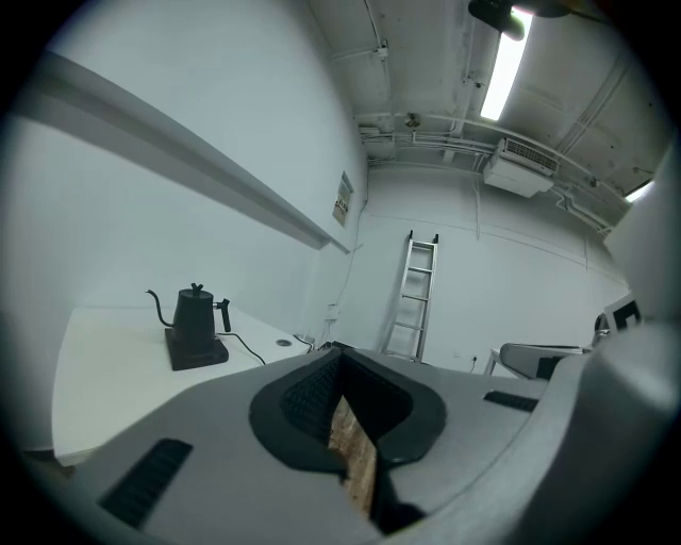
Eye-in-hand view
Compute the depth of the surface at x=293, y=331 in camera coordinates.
~1618 mm
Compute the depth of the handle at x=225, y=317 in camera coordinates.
~470 mm
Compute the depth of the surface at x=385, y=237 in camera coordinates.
~2335 mm
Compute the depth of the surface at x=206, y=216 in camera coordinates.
~649 mm
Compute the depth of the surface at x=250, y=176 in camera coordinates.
~685 mm
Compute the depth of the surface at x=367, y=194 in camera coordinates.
~2486 mm
